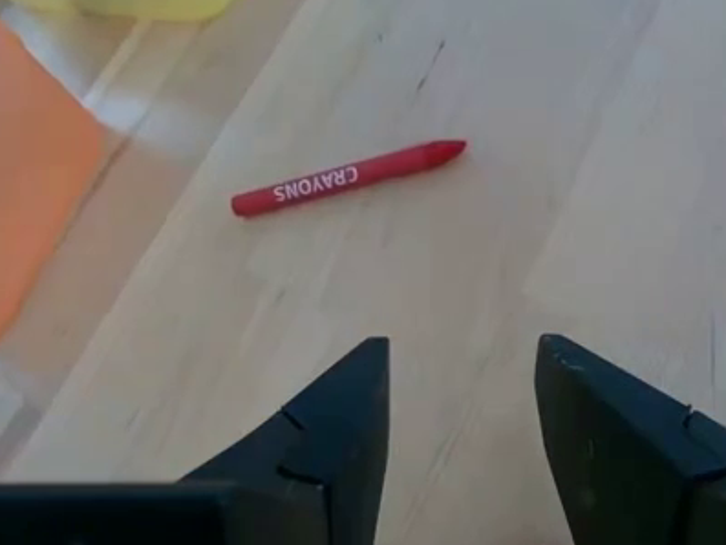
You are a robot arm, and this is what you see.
[request] how far is pixel (x=690, y=359) from pixel (x=185, y=297) in real life
Roughly is fine.
[reply] 17 centimeters
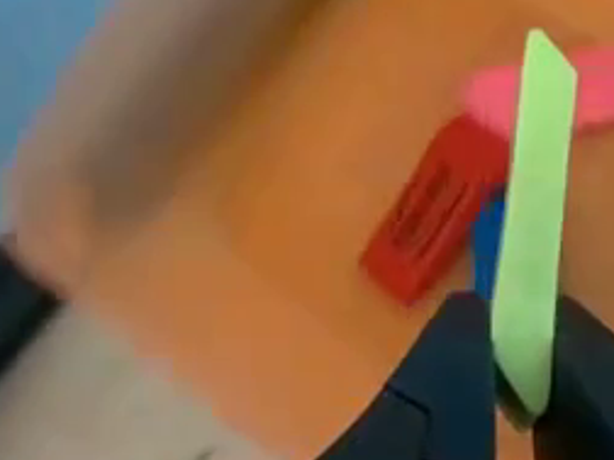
[request] how far is pixel (x=101, y=161) from pixel (x=366, y=393) in real life
Roughly is fine.
[reply] 9 centimeters
